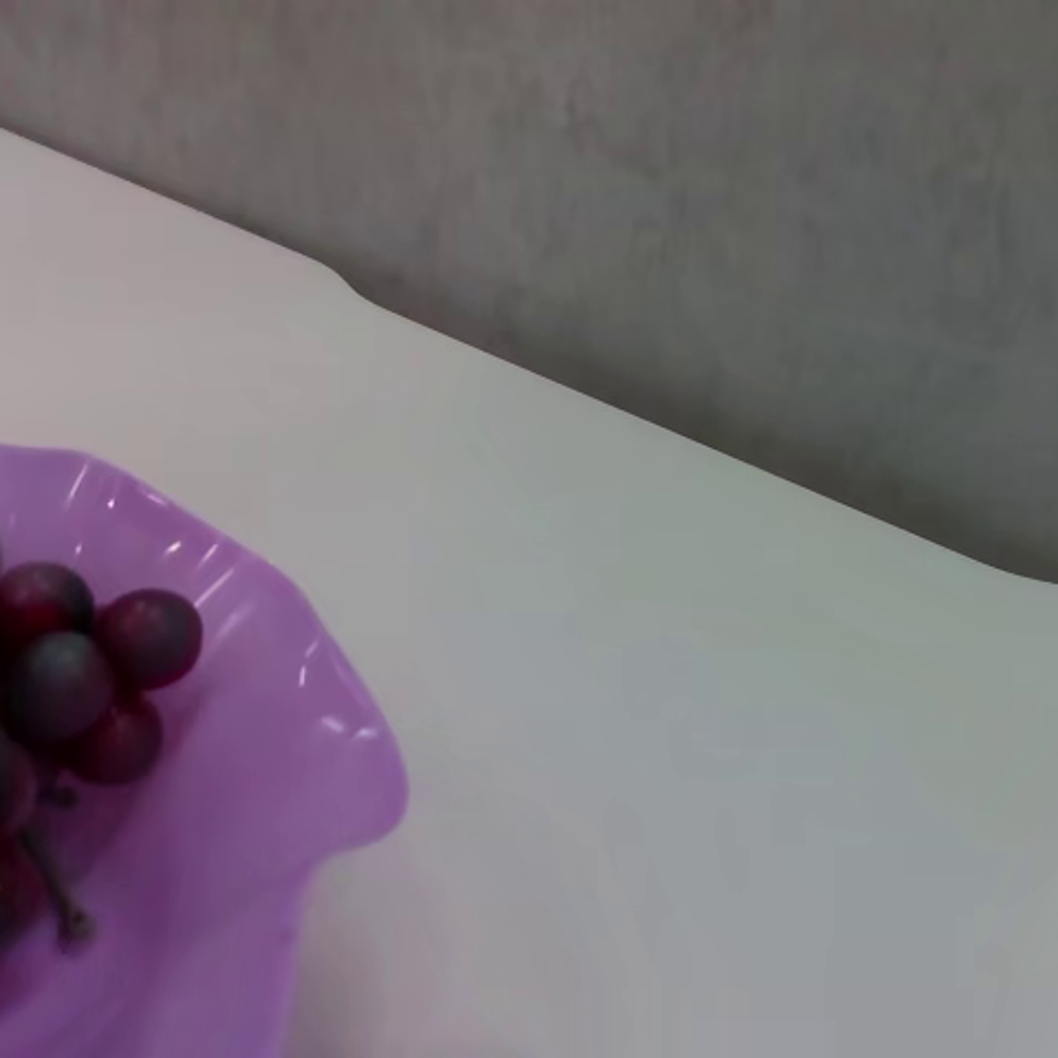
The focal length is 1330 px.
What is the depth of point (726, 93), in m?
0.547
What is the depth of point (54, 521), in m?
0.271
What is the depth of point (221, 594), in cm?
26.4
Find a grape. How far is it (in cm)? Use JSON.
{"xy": [150, 629], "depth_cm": 24.6}
